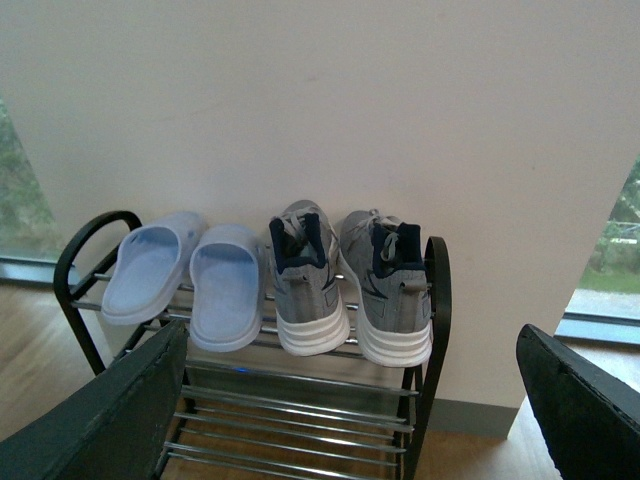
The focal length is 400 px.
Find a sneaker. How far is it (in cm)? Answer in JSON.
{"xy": [312, 317], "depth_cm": 41.6}
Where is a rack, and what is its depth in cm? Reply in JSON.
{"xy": [285, 439], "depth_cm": 80.7}
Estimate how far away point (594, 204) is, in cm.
50.5
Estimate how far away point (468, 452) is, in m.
0.786
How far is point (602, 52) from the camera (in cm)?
42.5
